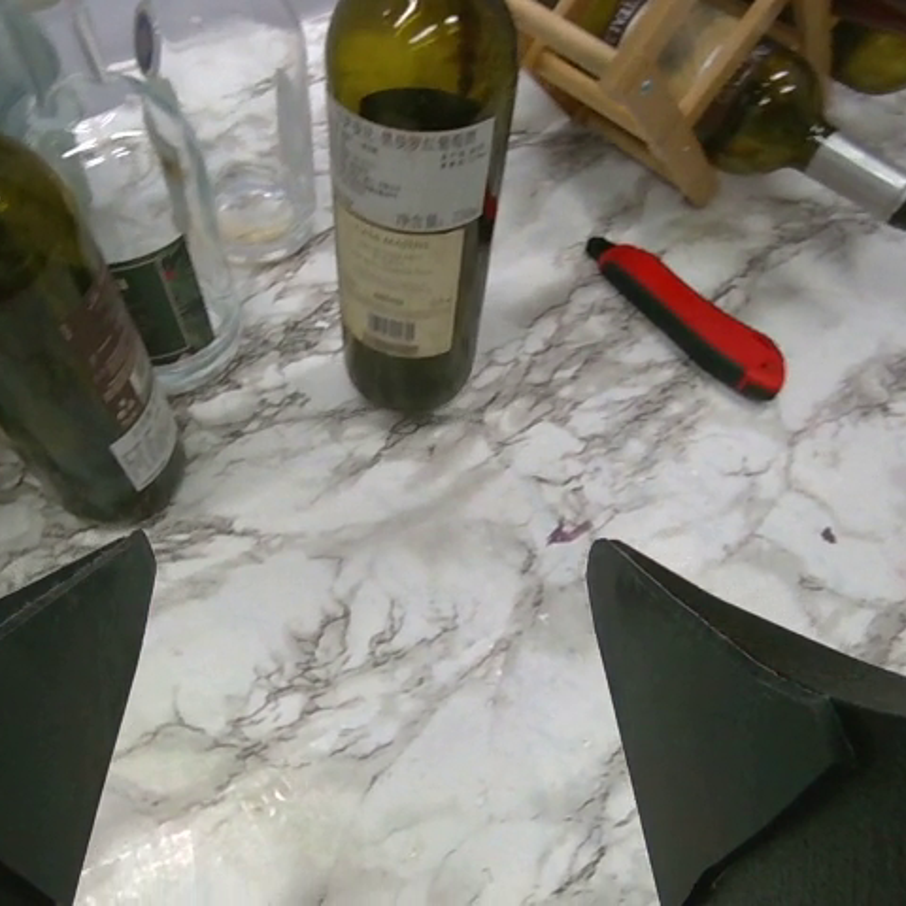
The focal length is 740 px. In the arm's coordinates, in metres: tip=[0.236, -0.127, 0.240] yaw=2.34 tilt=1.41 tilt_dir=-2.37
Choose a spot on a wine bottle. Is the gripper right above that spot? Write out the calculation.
Wine bottle: at (423, 74)
Where the gripper would land: (375, 753)
Gap right in the picture ≈ 0.014 m
Gap up in the picture ≈ 0.183 m
Picture right, in the arm's axes = (cos(yaw), sin(yaw)) = (cos(2.34), sin(2.34)) = (-0.696, 0.718)
Picture up, in the arm's axes = (-sin(yaw), cos(yaw)) = (-0.718, -0.696)
Move = gap right * picture right + gap up * picture up = 0.014 * (-0.696, 0.718) + 0.183 * (-0.718, -0.696) = (-0.141, -0.117) m
Goal = tip + move = (0.236, -0.127) + (-0.141, -0.117) = (0.095, -0.244) m
Length of the move = sqrt((-0.141)^2 + (-0.117)^2) = 0.183 m
Lined up (within 0.02 m)? 0.183 >= 0.02, so no
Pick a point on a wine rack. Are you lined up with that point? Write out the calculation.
Wine rack: at (608, 85)
Where the gripper would land: (375, 753)
Gap right in the picture ≈ 0.103 m
Gap up in the picture ≈ 0.265 m
Picture right, in the arm's axes = (cos(yaw), sin(yaw)) = (cos(2.34), sin(2.34)) = (-0.696, 0.718)
Picture up, in the arm's axes = (-sin(yaw), cos(yaw)) = (-0.718, -0.696)
Move = gap right * picture right + gap up * picture up = 0.103 * (-0.696, 0.718) + 0.265 * (-0.718, -0.696) = (-0.262, -0.110) m
Goal = tip + move = (0.236, -0.127) + (-0.262, -0.110) = (-0.026, -0.237) m
Length of the move = sqrt((-0.262)^2 + (-0.110)^2) = 0.284 m
Lined up (within 0.02 m)? 0.284 >= 0.02, so no
